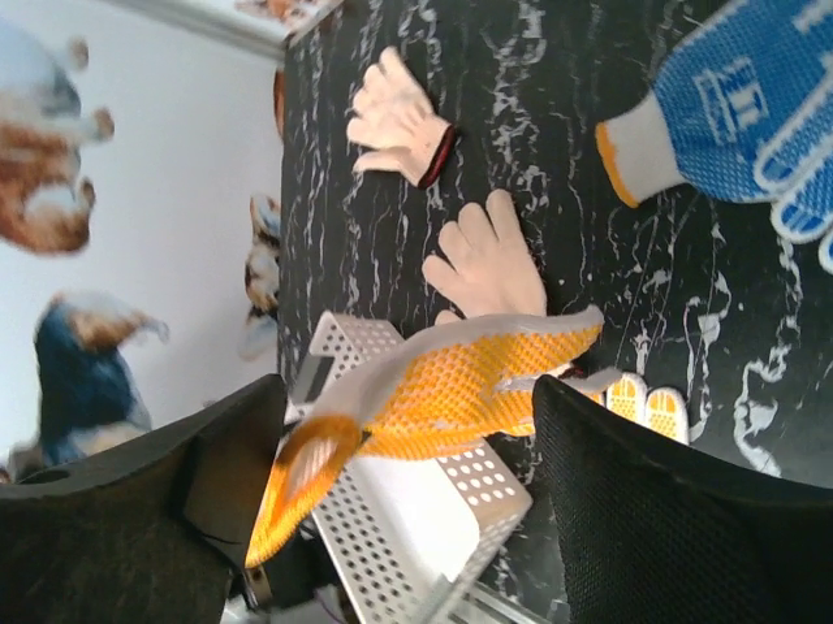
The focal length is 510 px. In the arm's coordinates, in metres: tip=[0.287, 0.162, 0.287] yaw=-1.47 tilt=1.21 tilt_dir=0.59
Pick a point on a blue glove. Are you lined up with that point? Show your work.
Blue glove: pixel (730, 122)
Where the gripper would land, going straight down: (749, 378)
Gap right in the image ≈ 0.004 m
Gap up in the image ≈ 0.161 m
Image right, in the arm's axes = (cos(yaw), sin(yaw)) = (cos(-1.47), sin(-1.47)) = (0.101, -0.995)
Image up, in the arm's axes = (-sin(yaw), cos(yaw)) = (0.995, 0.101)
Move = gap right * image right + gap up * image up = 0.004 * (0.101, -0.995) + 0.161 * (0.995, 0.101) = (0.161, 0.012) m
Target = tip + move = (0.287, 0.162) + (0.161, 0.012) = (0.448, 0.174) m
Length of the move = sqrt(0.161^2 + 0.012^2) = 0.161 m
Lined up (within 0.02 m)? 0.161 >= 0.02, so no
